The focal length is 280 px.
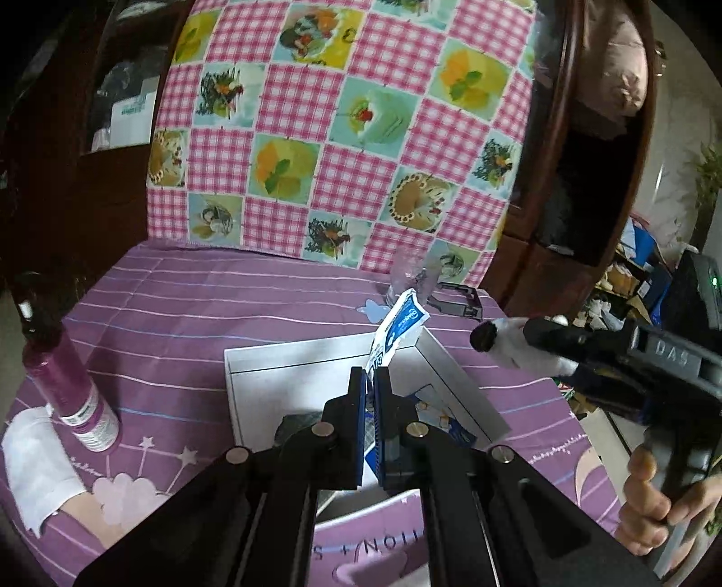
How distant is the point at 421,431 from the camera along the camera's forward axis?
0.253ft

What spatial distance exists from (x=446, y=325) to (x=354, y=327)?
0.166m

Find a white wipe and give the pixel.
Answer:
[32, 470]

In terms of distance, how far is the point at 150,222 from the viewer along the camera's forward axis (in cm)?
43.2

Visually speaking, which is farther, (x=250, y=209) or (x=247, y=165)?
(x=250, y=209)

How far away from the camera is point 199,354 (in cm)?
29.3

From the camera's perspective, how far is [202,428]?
21.9 cm

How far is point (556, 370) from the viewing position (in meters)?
0.145

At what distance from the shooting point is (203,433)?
0.705 ft

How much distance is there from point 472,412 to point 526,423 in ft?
0.318

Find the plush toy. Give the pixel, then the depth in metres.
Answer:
(515, 350), 0.159 metres

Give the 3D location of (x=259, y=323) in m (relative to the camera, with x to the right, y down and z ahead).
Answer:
(-0.153, 0.028, 0.370)

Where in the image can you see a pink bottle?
(72, 389)

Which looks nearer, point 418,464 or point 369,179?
point 418,464

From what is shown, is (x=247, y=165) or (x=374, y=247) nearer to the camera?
(x=247, y=165)

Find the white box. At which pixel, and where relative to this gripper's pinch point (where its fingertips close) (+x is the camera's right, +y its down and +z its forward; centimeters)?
(280, 361), offset (-10.1, 3.3, 17.5)

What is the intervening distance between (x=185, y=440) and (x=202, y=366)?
9.9cm

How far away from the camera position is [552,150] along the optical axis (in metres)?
0.447

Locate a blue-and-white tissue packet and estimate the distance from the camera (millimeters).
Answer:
[400,328], 155 millimeters

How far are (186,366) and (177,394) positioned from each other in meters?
0.042

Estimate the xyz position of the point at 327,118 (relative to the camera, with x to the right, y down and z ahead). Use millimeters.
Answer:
(-63, -289, 361)

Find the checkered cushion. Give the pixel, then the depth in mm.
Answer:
[343,131], 377 mm

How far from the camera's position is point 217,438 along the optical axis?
218mm
